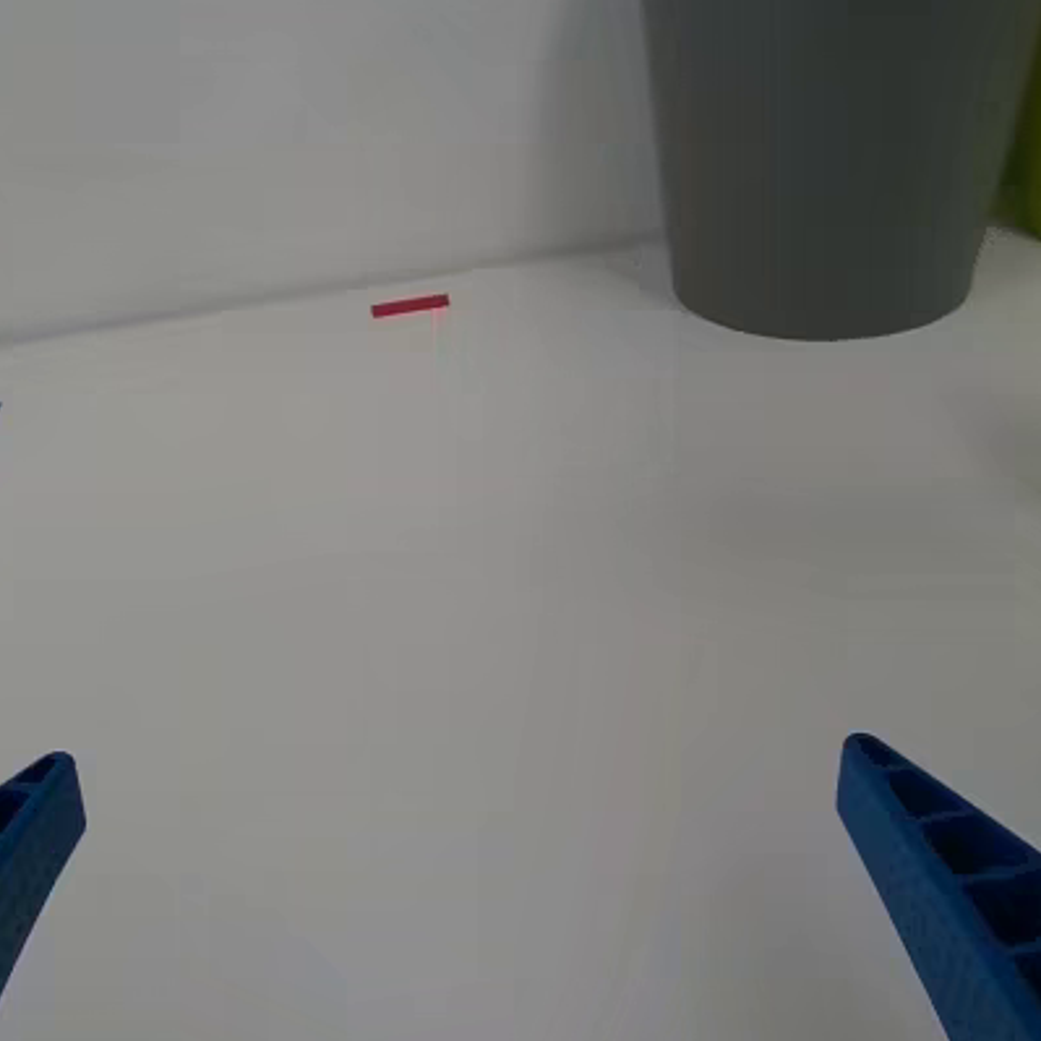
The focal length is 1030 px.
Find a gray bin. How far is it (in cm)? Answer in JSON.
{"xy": [849, 63], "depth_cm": 42.3}
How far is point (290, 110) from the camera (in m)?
0.570
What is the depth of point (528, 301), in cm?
58.6
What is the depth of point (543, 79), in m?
0.577
